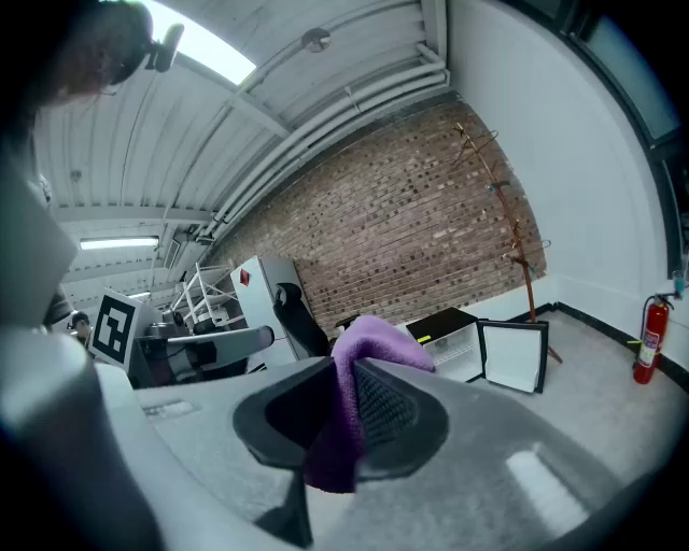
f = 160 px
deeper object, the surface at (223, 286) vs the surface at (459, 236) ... surface at (223, 286)
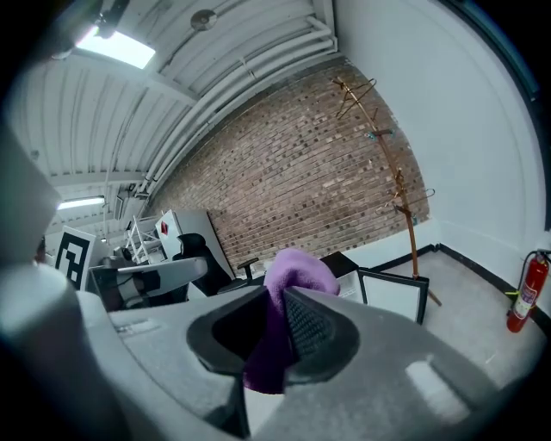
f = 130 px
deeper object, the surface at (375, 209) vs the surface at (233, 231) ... surface at (233, 231)
